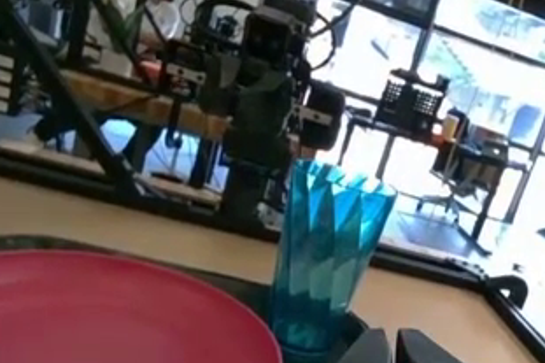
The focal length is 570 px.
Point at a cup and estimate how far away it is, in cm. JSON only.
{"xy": [339, 202], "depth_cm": 44.2}
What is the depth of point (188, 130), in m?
1.668
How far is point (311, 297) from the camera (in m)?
0.470
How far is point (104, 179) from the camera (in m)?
0.733
